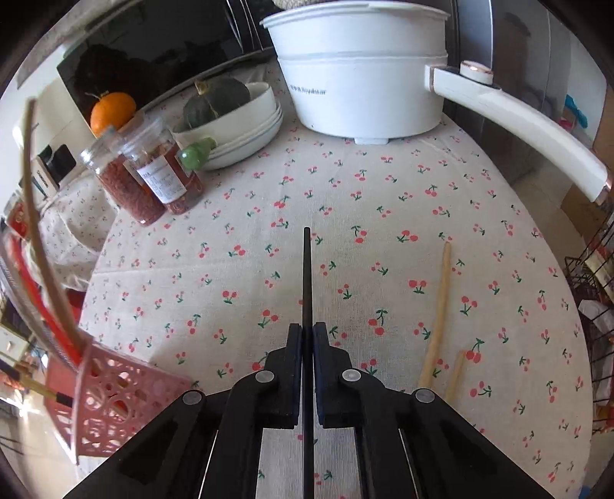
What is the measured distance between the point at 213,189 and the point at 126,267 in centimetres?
15.5

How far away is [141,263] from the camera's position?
0.234 meters

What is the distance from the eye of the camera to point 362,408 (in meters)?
0.059

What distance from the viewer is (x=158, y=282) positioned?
21.3cm

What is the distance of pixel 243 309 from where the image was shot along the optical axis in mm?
180

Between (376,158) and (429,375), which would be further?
(376,158)

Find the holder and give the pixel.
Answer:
(111, 395)

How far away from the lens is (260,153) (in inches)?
11.29

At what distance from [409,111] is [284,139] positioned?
172 mm

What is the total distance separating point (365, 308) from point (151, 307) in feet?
0.669

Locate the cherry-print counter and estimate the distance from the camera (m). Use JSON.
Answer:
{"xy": [230, 268], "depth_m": 0.203}

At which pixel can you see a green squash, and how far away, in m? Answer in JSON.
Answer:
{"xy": [217, 102], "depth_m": 0.227}

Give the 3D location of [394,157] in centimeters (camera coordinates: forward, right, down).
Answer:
(23.3, 9.7, -12.7)

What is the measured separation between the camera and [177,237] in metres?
0.241

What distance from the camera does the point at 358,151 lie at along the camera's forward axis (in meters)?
0.250

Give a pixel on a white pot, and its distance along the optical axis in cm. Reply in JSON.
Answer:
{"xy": [361, 76], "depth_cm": 17.1}

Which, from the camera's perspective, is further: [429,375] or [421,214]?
[421,214]

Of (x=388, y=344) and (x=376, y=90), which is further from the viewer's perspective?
(x=376, y=90)

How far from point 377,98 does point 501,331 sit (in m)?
0.243

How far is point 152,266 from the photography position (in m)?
0.226

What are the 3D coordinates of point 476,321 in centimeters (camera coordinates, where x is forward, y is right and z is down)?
(13.5, 11.9, 3.7)
